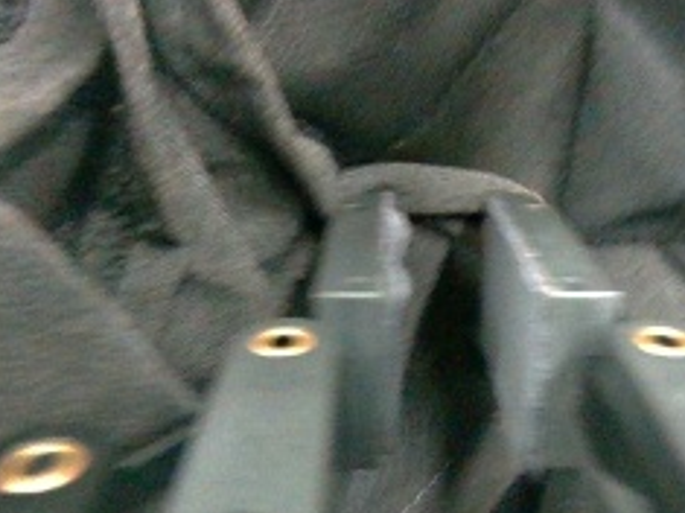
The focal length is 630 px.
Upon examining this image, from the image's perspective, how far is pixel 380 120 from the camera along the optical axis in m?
0.12

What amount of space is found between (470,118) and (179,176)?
0.06 m

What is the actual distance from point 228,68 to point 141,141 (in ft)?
0.06

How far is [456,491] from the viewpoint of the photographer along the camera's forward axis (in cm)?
10.8

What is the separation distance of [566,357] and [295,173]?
2.20 inches

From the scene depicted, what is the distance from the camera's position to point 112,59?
11.0 centimetres

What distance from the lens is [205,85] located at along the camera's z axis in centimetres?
11.1

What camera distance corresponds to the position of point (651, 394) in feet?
0.21

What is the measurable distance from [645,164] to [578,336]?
0.08 meters

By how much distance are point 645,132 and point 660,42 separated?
0.02 meters

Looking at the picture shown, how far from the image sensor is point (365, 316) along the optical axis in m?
0.08

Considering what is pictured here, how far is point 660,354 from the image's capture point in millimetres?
70

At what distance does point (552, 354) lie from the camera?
0.08 meters

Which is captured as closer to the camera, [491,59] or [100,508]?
[100,508]

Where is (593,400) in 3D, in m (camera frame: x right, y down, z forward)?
(0.032, 0.019, 0.078)

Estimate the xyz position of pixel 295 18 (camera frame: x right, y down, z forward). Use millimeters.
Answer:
(-8, -40, 110)

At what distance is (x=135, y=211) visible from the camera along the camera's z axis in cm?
10.9

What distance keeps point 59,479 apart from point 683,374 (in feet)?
0.21

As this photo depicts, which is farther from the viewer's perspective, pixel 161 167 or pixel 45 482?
pixel 161 167

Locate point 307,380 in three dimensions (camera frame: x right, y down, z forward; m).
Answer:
(-0.004, 0.014, 0.070)

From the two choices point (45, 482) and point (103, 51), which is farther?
point (103, 51)
